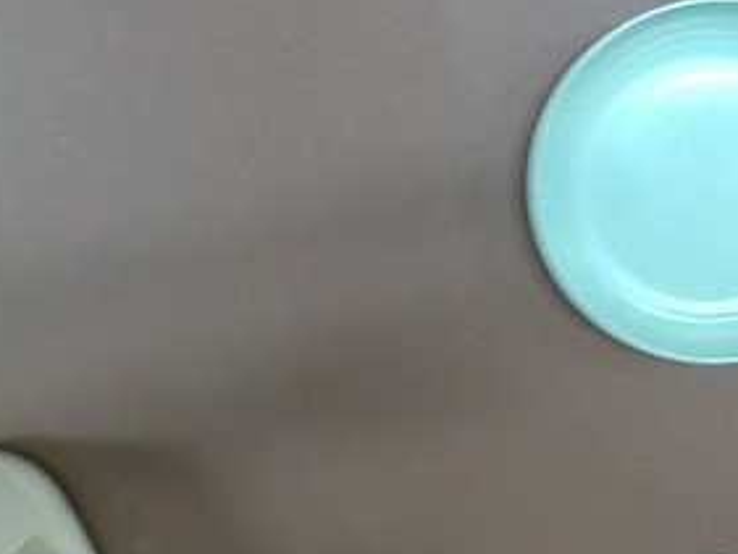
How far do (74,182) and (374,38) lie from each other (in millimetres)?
200

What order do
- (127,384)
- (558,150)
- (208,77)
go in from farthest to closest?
1. (127,384)
2. (208,77)
3. (558,150)

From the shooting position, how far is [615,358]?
1.909 ft

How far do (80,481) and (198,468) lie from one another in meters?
0.078

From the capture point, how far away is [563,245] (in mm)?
554

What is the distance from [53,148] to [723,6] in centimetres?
39.2

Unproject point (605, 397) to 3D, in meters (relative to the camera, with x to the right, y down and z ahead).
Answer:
(0.138, 0.070, 0.588)

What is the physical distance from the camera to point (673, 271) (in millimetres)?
555

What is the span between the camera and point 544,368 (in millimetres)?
591

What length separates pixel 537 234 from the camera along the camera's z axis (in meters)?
0.551

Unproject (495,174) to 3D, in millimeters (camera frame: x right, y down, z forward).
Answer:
(72, -59, 571)

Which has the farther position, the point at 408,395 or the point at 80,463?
the point at 80,463

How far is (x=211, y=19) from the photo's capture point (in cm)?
58.0

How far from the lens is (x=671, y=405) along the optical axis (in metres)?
0.582

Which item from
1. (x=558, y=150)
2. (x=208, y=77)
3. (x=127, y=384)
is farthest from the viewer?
(x=127, y=384)

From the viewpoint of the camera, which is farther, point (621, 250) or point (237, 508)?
point (237, 508)

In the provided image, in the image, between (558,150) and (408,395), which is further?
(408,395)

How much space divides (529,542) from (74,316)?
12.10 inches

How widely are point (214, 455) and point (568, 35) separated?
1.084 feet

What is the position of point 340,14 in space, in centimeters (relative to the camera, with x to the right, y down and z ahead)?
(-1.6, -14.9, 56.6)

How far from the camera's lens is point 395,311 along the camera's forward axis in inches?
23.58

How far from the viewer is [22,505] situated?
611mm

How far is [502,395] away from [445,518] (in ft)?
0.283
